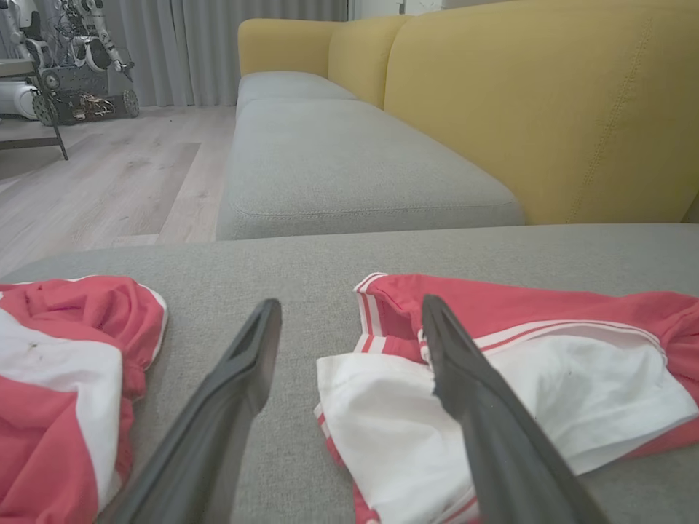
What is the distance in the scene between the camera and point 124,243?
1.124 m

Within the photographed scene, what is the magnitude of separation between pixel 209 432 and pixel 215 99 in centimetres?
385.0

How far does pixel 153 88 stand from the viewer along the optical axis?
125.47 inches

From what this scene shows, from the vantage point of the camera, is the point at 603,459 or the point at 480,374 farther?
the point at 603,459

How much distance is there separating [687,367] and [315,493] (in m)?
0.239

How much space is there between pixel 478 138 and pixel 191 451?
944mm

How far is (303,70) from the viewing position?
8.490 ft

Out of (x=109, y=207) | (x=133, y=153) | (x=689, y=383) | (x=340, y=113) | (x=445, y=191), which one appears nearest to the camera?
(x=689, y=383)

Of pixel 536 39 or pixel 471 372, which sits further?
pixel 536 39

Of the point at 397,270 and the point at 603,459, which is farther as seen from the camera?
the point at 397,270

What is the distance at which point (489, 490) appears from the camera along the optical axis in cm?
6.1

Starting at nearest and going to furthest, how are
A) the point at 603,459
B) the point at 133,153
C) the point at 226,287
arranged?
the point at 603,459 → the point at 226,287 → the point at 133,153

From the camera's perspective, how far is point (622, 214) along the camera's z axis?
0.646m

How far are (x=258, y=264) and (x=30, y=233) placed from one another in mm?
1260

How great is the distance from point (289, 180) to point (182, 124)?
2.448 m

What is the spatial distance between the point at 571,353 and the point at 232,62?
3.762m

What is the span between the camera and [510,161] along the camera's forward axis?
763 millimetres

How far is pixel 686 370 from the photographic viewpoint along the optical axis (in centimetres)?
21.2

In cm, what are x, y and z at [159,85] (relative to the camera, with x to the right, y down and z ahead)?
(-169.3, -158.0, 319.1)

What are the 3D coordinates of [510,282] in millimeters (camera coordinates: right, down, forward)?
(153, 19, 334)

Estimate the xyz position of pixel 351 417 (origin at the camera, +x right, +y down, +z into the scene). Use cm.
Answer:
(0.1, 7.9, 17.8)

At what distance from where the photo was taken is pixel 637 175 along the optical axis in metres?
0.607

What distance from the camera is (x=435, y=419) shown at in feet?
0.593
